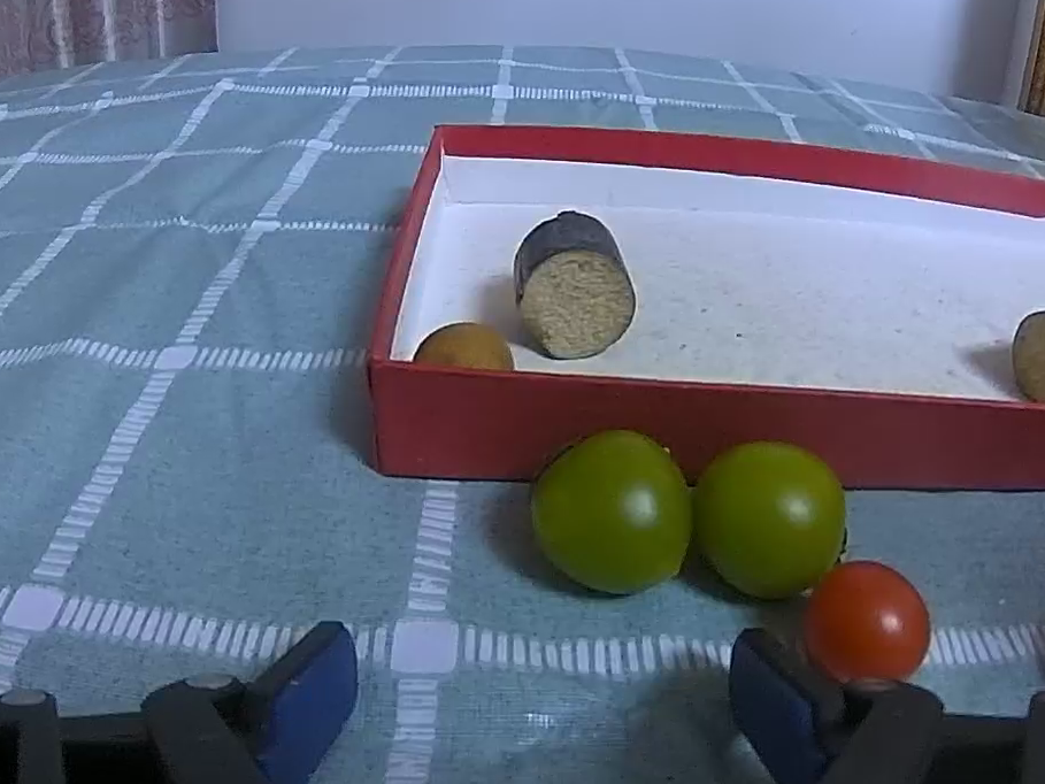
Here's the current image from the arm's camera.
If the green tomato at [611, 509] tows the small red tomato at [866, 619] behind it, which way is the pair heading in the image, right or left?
Left.
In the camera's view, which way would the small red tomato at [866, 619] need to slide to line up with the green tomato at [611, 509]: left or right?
Left.
